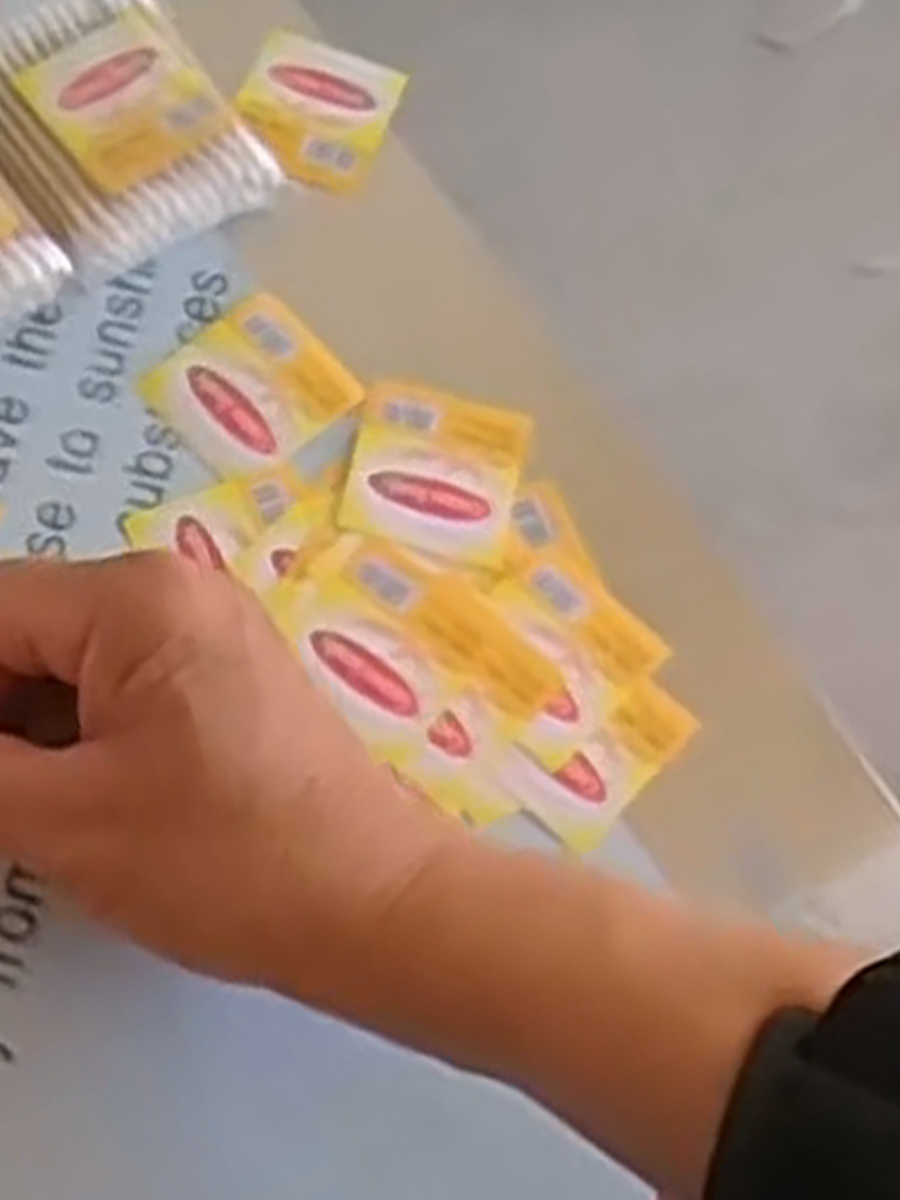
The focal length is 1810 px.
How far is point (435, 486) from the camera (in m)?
0.429
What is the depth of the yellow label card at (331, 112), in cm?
47.5
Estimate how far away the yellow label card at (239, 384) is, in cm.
43.8
